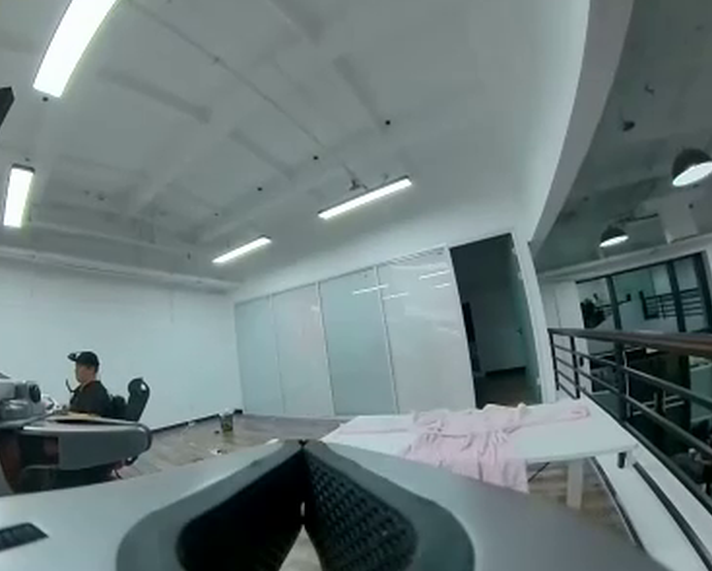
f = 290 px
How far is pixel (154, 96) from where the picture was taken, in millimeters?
approx. 2207 millimeters

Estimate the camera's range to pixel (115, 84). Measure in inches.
approx. 74.6 inches

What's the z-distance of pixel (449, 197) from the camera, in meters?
approx. 4.062 meters

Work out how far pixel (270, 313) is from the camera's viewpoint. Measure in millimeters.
approx. 5220 millimeters

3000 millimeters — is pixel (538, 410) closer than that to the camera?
yes

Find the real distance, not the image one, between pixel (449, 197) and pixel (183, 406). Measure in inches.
approx. 213.9 inches

